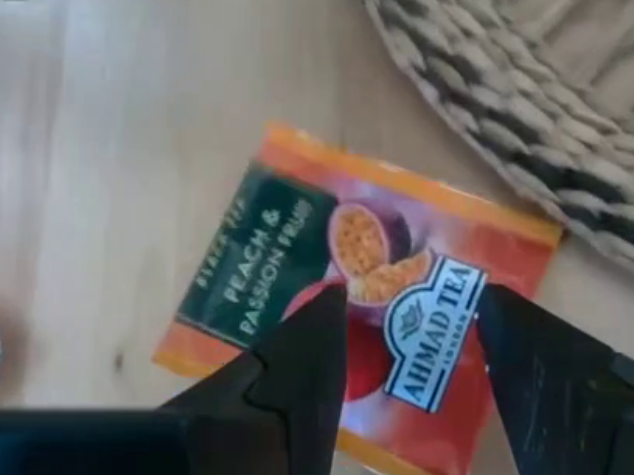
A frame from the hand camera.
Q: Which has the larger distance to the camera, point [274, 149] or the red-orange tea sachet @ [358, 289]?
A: The more distant is point [274, 149].
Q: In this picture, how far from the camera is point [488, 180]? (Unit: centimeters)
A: It's 12.1 centimeters away.
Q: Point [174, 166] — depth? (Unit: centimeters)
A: Looks like 15.8 centimeters.
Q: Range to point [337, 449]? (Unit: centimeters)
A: Approximately 11.8 centimeters.
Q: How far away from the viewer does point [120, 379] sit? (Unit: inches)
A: The depth is 5.7 inches.
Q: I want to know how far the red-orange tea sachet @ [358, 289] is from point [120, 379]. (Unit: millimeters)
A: Around 71 millimeters, point to point.
